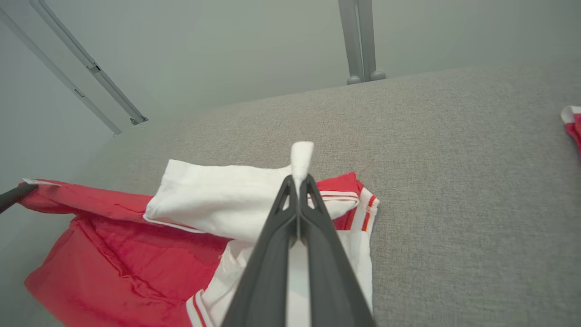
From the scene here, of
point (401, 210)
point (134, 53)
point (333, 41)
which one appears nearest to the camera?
point (401, 210)

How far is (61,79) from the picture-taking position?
783mm

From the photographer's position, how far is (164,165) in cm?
36.4

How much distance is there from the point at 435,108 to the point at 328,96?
16.1cm

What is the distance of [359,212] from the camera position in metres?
0.190

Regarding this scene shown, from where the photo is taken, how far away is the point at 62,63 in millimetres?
793

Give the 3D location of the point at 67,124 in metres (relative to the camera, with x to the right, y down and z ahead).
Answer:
(-0.822, -0.140, 0.790)

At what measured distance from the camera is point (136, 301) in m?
0.202

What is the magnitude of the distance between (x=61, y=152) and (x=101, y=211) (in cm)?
81.7

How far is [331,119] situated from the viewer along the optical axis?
306 mm

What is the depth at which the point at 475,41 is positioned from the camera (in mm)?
510

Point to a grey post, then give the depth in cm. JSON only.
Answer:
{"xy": [361, 41], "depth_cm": 58.2}

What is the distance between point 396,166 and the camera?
22.0 cm

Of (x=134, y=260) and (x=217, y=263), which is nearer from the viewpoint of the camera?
(x=217, y=263)

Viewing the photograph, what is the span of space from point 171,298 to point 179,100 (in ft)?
2.895

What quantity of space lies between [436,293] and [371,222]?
2.45 inches

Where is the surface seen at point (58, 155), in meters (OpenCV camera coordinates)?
(-0.817, -0.027, 0.753)

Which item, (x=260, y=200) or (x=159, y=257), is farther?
(x=159, y=257)
